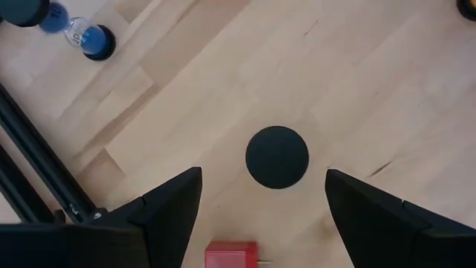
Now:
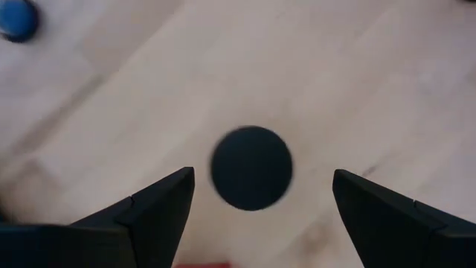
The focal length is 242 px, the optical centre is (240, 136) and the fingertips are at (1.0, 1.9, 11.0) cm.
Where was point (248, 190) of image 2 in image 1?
[274, 175]
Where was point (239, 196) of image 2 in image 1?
[268, 180]
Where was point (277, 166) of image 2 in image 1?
[296, 158]
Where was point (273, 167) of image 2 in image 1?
[293, 157]
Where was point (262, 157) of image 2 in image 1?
[284, 150]
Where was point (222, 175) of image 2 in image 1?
[255, 163]
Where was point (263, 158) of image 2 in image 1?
[286, 150]
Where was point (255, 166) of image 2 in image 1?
[279, 157]
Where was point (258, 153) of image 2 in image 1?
[282, 147]
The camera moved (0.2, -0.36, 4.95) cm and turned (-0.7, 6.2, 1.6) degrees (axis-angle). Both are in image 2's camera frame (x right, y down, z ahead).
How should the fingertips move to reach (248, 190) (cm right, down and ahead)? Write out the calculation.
Match in image 1: (274, 175)
Lens distortion: small
Without the rotation = (274, 175) rotated by (0.7, -6.2, -1.6) degrees = (249, 171)
Disparity in y = 171 - 190 = -19 px
Pixels from centre = 171 - 136 = 35 px
Depth = (focal length · move down - pixels from centre · move ahead) / disparity = (242 · (-0.36) - 35 · 4.95) / (-19) = (-87.12 - 173.25) / (-19) = -260.37 / (-19) = 13.7 cm
Right of the camera = (x - centre x) · depth / focal length = (248 - 240) · 13.7 / 242 = 0.5 cm
Down from the camera = (y - centre y) · depth / focal length = (190 - 136) · 13.7 / 242 = 3.1 cm
Offset = (right, down, depth) - fingertips = (0.5, 3.1, 13.7) - (1.0, 1.9, 11.0) = (-0.5, 1.2, 2.7) cm
Between the fingers? no
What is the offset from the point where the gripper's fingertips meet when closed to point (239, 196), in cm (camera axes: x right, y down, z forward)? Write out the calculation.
Match in image 1: (268, 180)
Lens distortion: small
Without the rotation = (268, 180) rotated by (0.7, -6.2, -1.6) degrees = (243, 176)
Disparity in y = 176 - 196 = -20 px
Pixels from centre = 176 - 136 = 40 px
Depth = (focal length · move down - pixels from centre · move ahead) / disparity = (242 · (-0.36) - 40 · 4.95) / (-20) = (-87.12 - 198) / (-20) = -285.12 / (-20) = 14.3 cm
Right of the camera = (x - centre x) · depth / focal length = (239 - 240) · 14.3 / 242 = -0.1 cm
Down from the camera = (y - centre y) · depth / focal length = (196 - 136) · 14.3 / 242 = 3.5 cm
Offset = (right, down, depth) - fingertips = (-0.1, 3.5, 14.3) - (1.0, 1.9, 11.0) = (-1.1, 1.6, 3.3) cm
Between the fingers? no
